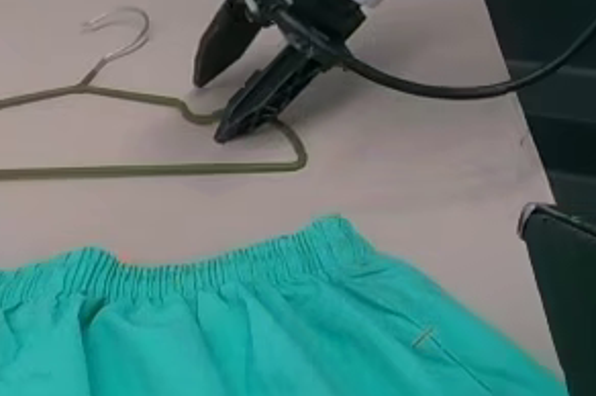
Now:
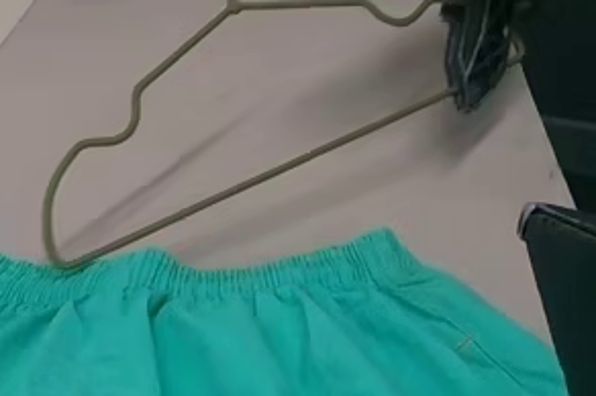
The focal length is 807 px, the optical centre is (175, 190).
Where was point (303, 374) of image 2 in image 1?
[247, 383]
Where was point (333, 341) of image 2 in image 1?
[281, 344]
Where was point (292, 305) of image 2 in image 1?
[236, 305]
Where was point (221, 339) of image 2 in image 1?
[160, 348]
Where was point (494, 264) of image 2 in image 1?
[459, 245]
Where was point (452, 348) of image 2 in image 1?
[408, 346]
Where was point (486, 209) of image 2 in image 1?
[451, 184]
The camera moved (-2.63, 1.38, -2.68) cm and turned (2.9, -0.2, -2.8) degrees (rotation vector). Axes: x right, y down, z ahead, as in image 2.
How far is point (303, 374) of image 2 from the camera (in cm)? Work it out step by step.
Match in image 1: (247, 383)
Lens distortion: small
With the camera's turn undone = (247, 383) rotated by (-2.9, 0.2, 2.8) degrees = (240, 430)
Parallax in x = 240 − 303 = -63 px
Pixels from centre = 240 − 175 = 65 px
Depth = (focal length × move right − pixels from centre × move ahead) ÷ parallax = (807 × (-2.63) − 65 × (-2.68)) ÷ (-63) = (-2122.41 − (-174.2)) ÷ (-63) = -1948.21 ÷ (-63) = 30.9 cm
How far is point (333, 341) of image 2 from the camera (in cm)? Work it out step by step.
Match in image 1: (281, 344)
Lens distortion: small
With the camera's turn undone = (281, 344) rotated by (-2.9, 0.2, 2.8) degrees = (276, 392)
Parallax in x = 276 − 333 = -57 px
Pixels from centre = 276 − 175 = 101 px
Depth = (focal length × move right − pixels from centre × move ahead) ÷ parallax = (807 × (-2.63) − 101 × (-2.68)) ÷ (-57) = (-2122.41 − (-270.68)) ÷ (-57) = -1851.73 ÷ (-57) = 32.5 cm
